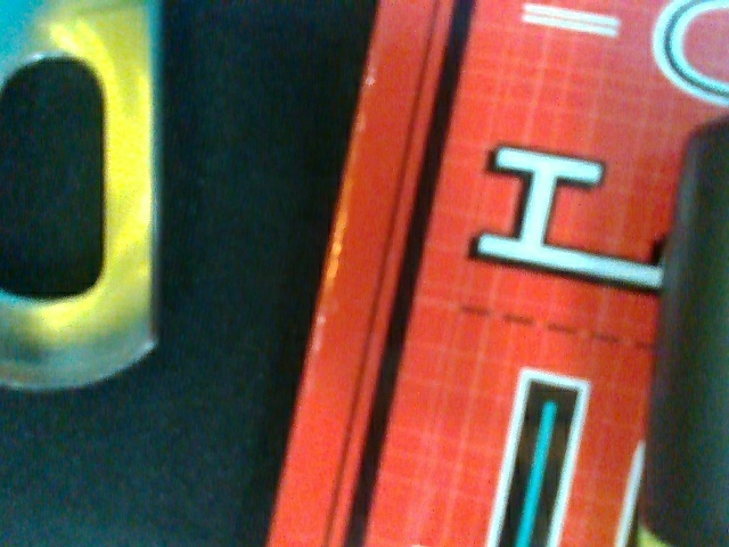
The range from the camera to the point at (508, 91) is 6.3 cm.
The scene depth at the point at (140, 74) is 7.2 cm.
The point at (152, 382) is at a depth of 7.4 cm.
Looking through the camera, the point at (396, 491) is about 6.4 cm away.
The range from the camera to the point at (312, 76) is 7.3 cm.
